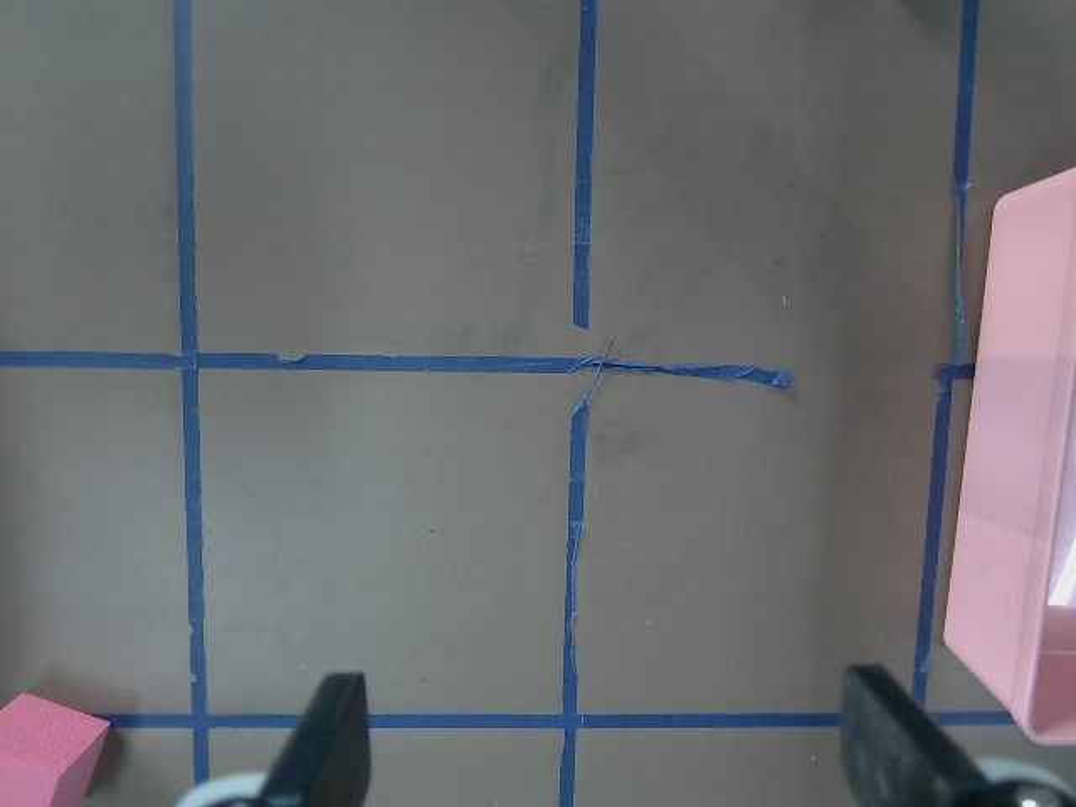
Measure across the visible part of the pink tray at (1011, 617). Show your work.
True size ≈ 30.0 cm
Opposite edges: (1010, 195), (1010, 708)
Size in pixels = 708 - 195 = 513 px
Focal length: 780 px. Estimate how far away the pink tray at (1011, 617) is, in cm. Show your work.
Distance = focal length × true size / size in pixels = 780 × 30.0 / 513 = 45.6 cm
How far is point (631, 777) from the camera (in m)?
0.524
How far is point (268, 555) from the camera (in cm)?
49.9
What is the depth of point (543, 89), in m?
0.471
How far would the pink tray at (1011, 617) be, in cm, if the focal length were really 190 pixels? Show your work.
Distance = focal length × true size / size in pixels = 190 × 30.0 / 513 = 11.1 cm
